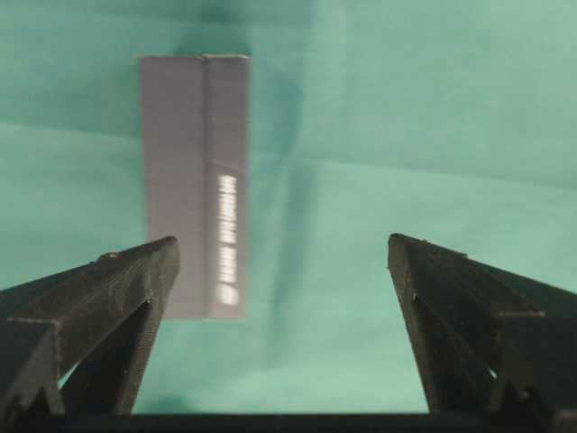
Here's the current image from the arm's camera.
Could you estimate how far the point at <187, 201> is from the camera? Answer in a sentence.
Relative to the camera, the point at <187, 201> sits at a depth of 31.0 cm.

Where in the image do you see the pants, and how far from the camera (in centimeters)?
No pants in view, so I can't say.

Give a pixel on the loose box, and its distance along the optical axis in centimeters.
<194, 179>, 30.7 cm

